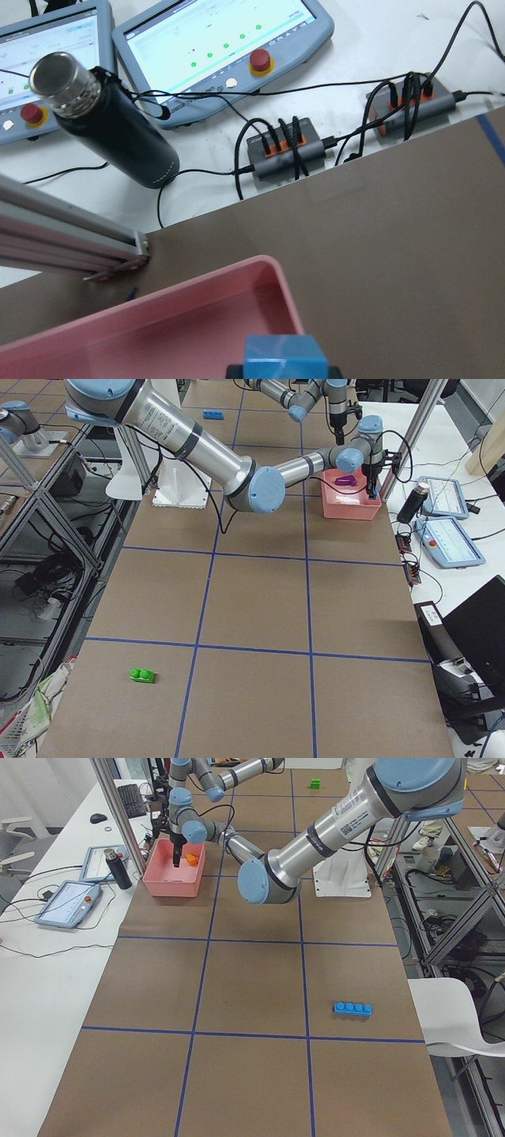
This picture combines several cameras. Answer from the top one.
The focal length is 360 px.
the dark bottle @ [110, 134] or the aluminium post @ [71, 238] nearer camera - the aluminium post
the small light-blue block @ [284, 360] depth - 14.5 centimetres
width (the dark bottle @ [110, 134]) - 7.0 centimetres
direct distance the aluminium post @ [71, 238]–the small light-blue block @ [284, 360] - 18.8 centimetres
